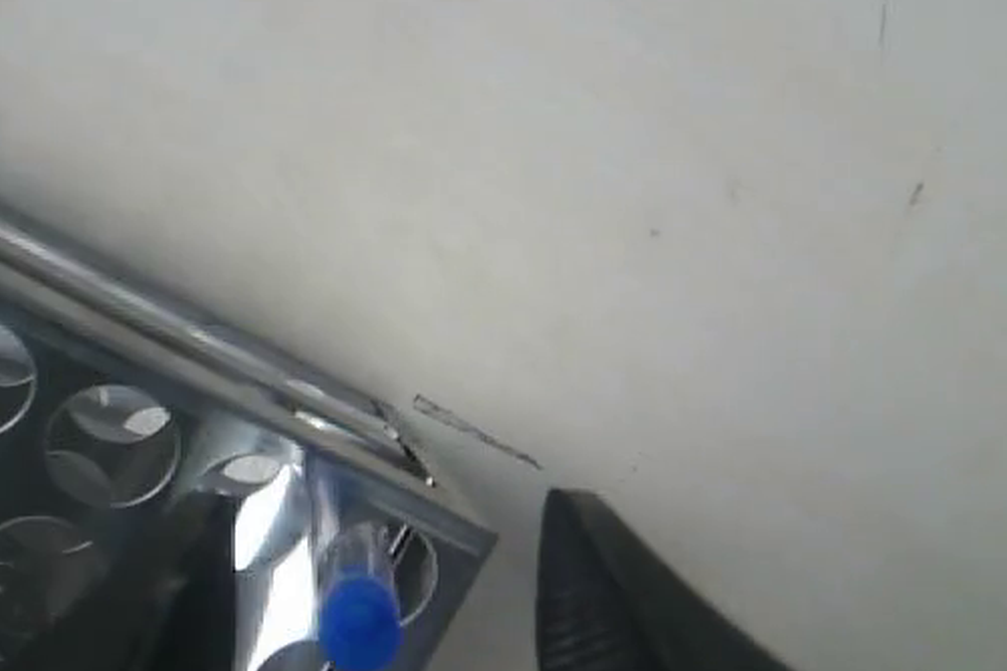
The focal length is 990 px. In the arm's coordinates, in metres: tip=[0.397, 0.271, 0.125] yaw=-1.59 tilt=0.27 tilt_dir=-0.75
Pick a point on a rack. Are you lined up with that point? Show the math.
Rack: pixel (1, 440)
Spot straight below the gripper: (329, 420)
Gap right in the image ≈ -0.055 m
Gap up in the image ≈ 0.000 m
Image right, in the arm's axes = (cos(yaw), sin(yaw)) = (cos(-1.59), sin(-1.59)) = (-0.019, -1.000)
Image up, in the arm's axes = (-sin(yaw), cos(yaw)) = (1.000, -0.019)
Move = gap right × image right + gap up × image up = -0.055 × (-0.019, -1.000) + 0.000 × (1.000, -0.019) = (0.001, 0.055) m
Goal = tip + move = (0.397, 0.271) + (0.001, 0.055) = (0.398, 0.326) m
Length of the move = √(0.001² + 0.055²) = 0.055 m
Lined up (within 0.02 m)? 0.055 ≥ 0.02, so no
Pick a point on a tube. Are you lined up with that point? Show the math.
Tube: pixel (354, 605)
Spot straight below the gripper: (329, 420)
Gap right in the image ≈ -0.001 m
Gap up in the image ≈ -0.018 m
Image right, in the arm's axes = (cos(yaw), sin(yaw)) = (cos(-1.59), sin(-1.59)) = (-0.019, -1.000)
Image up, in the arm's axes = (-sin(yaw), cos(yaw)) = (1.000, -0.019)
Move = gap right × image right + gap up × image up = -0.001 × (-0.019, -1.000) + (-0.018) × (1.000, -0.019) = (-0.018, 0.001) m
Goal = tip + move = (0.397, 0.271) + (-0.018, 0.001) = (0.379, 0.272) m
Length of the move = √((-0.018)² + 0.001²) = 0.018 m
Lined up (within 0.02 m)? 0.018 < 0.02, so yes
